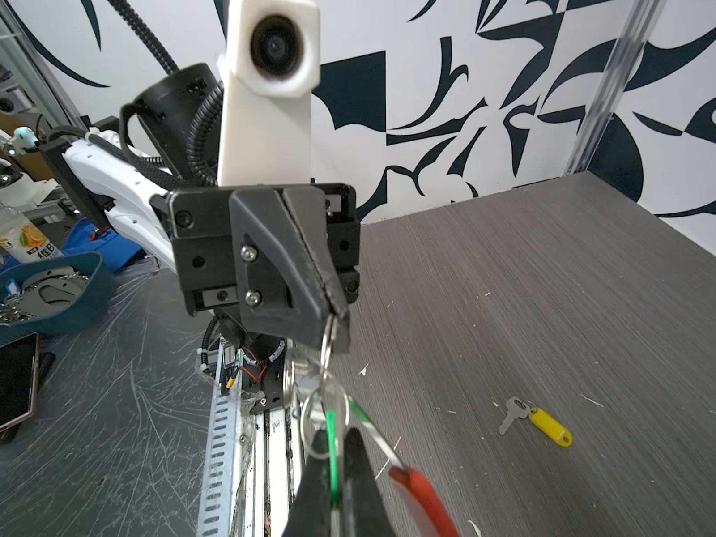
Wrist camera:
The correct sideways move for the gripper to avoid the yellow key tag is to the left.
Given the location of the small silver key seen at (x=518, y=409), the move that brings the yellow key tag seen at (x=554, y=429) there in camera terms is 2.9 cm left, 1.3 cm up and 2.3 cm forward.
